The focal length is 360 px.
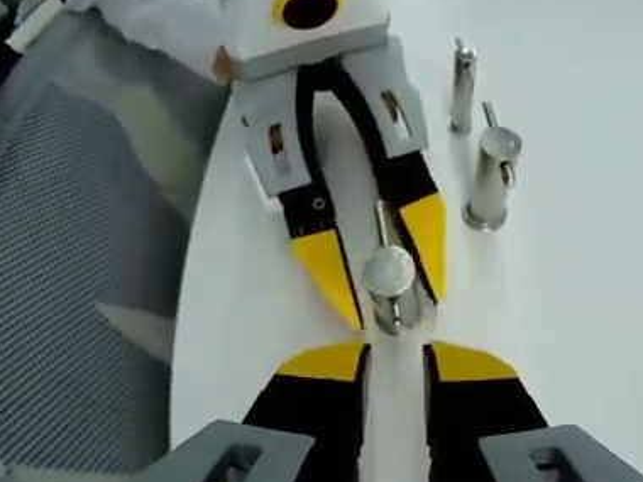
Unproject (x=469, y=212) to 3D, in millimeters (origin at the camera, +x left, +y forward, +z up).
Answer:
(-84, 192, 15)

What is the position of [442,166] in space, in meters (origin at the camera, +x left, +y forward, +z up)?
(-0.076, 0.214, 0.047)

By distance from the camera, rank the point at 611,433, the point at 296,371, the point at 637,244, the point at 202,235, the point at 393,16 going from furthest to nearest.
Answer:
the point at 393,16 > the point at 202,235 > the point at 637,244 > the point at 611,433 > the point at 296,371

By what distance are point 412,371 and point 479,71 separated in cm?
23.2

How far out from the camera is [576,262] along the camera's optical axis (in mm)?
165

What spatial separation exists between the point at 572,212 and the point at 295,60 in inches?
7.10

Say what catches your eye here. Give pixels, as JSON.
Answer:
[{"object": "thin cotter pin", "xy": [381, 222]}]

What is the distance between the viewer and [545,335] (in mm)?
155

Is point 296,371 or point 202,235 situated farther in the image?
point 202,235

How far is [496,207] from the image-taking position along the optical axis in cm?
17.0

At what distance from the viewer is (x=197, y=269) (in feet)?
0.74

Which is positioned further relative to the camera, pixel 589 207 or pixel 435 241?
pixel 589 207

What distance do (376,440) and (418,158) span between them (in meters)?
0.14

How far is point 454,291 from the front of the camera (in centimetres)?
17.9

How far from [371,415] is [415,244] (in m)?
0.09

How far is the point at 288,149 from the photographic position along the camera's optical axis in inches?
6.29

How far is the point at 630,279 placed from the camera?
14.9cm

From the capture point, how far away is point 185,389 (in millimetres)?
191
